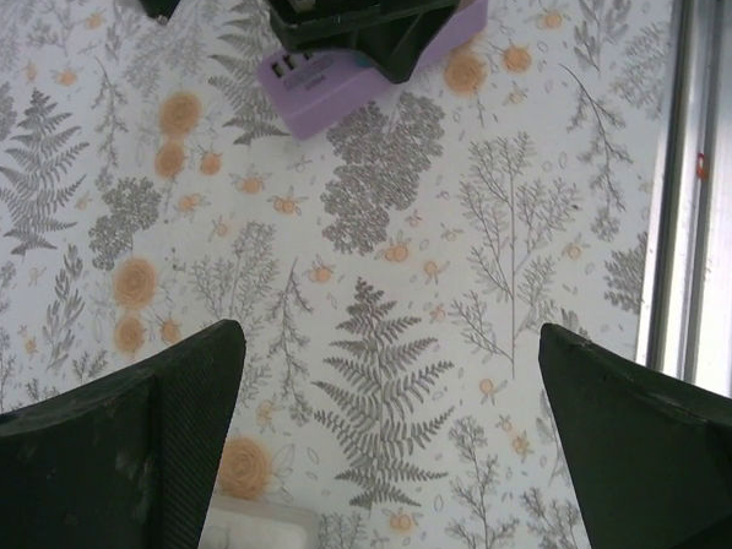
(1) How much lateral travel brings the tool tip in line with the white block at x=249, y=534?
Solution: 9 cm left.
(2) How much lateral travel brings the tool tip in line with the strip at x=323, y=81?
Solution: 4 cm left.
(3) How much lateral travel brings the tool tip in line with the metal rail at x=721, y=185?
Solution: 21 cm right.
(4) How far is the metal rail at x=721, y=185 beyond where the jaws currently end, along the gripper axis?
Solution: 16 cm.
(5) Determine if the end effector, advanced 9.2 cm along its pointing direction, would still be short of the strip at x=323, y=81.
Solution: Yes.
